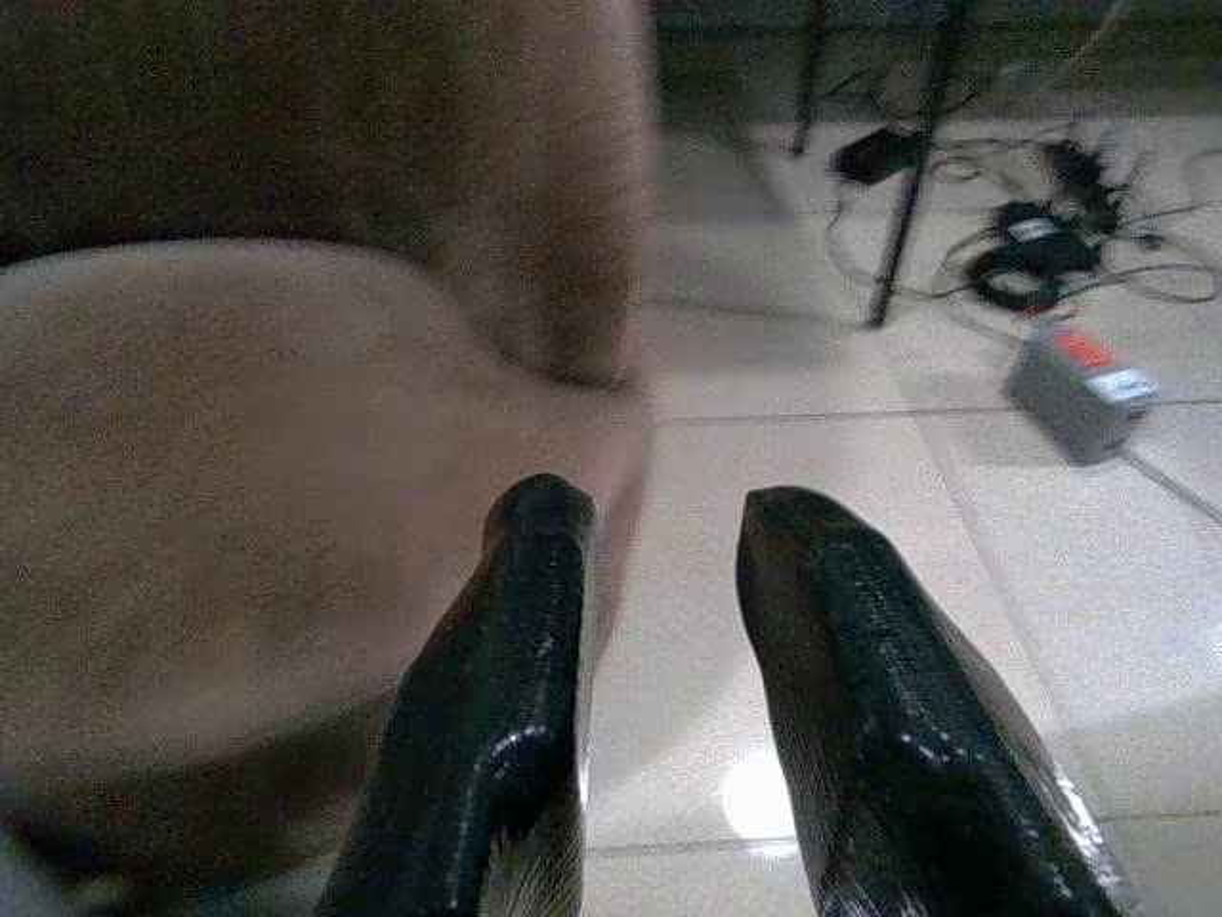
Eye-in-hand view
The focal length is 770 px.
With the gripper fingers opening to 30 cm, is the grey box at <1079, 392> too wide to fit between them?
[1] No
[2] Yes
[1]
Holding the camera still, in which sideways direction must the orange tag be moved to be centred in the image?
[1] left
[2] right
[1]
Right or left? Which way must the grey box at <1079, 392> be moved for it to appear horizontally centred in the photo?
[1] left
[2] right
[1]
